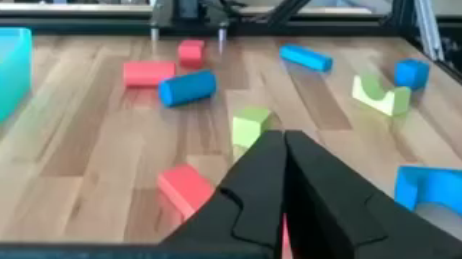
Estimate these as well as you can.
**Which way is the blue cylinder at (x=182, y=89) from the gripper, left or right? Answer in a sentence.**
From the hand's current position, the blue cylinder at (x=182, y=89) is to the left.

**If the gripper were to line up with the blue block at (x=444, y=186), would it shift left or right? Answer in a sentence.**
The blue block at (x=444, y=186) is positioned to the gripper's right.

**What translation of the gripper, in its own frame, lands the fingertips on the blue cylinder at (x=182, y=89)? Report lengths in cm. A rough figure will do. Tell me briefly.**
You'd move 8cm left, 14cm down and 38cm forward.

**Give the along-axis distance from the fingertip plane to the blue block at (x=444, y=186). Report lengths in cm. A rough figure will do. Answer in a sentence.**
Looking down the gripper's axis, the fingertips are behind the blue block at (x=444, y=186) by 23cm.

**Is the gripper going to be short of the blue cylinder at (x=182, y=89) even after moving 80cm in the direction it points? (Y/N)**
N

